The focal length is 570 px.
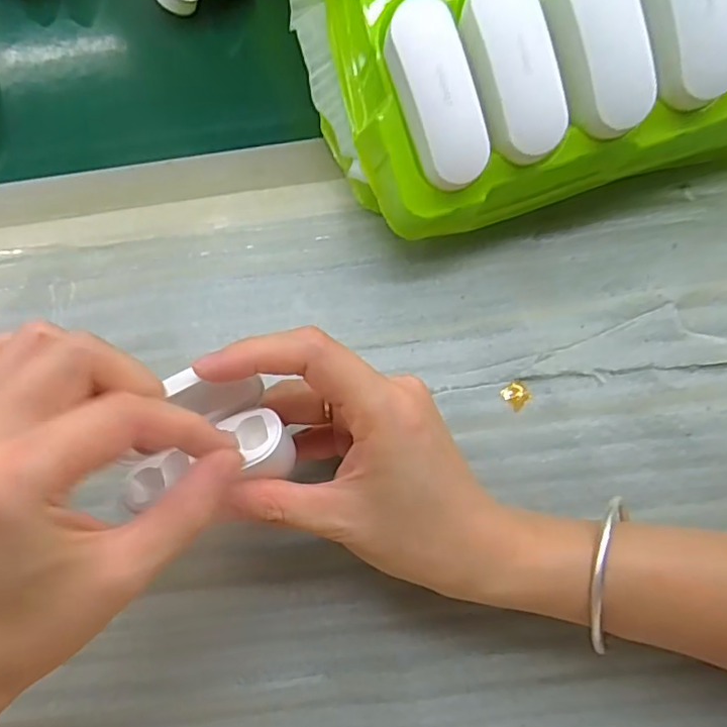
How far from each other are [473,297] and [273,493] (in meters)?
0.143

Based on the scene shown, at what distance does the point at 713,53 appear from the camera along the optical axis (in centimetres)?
24.0

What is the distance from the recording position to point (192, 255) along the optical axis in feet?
0.921

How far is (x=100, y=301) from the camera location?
271 millimetres

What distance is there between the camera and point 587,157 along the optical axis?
256 millimetres

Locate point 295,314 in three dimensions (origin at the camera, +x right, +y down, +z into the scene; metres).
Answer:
(-0.034, -0.021, 0.276)

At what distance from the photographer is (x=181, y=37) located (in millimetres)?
333

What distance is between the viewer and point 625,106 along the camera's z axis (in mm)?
240

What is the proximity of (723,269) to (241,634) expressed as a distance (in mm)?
274

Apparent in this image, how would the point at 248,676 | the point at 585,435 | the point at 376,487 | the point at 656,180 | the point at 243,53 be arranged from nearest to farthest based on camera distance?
the point at 376,487, the point at 248,676, the point at 585,435, the point at 656,180, the point at 243,53

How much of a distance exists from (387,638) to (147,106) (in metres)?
0.317

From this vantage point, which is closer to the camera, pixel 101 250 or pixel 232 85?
pixel 101 250

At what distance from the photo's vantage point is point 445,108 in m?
0.229

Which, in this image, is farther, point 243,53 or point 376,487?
point 243,53

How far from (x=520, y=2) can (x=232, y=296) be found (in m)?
0.156

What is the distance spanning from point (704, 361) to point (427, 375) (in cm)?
12.2

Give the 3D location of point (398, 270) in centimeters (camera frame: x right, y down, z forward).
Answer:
(1.5, -4.2, 28.8)

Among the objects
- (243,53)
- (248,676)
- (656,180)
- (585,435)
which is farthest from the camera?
(243,53)

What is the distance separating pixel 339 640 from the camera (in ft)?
0.750

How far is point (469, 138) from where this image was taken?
0.233 meters

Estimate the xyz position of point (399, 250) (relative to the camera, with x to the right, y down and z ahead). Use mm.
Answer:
(15, -52, 290)

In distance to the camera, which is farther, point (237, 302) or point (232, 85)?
point (232, 85)

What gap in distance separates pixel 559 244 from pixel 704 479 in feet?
0.407
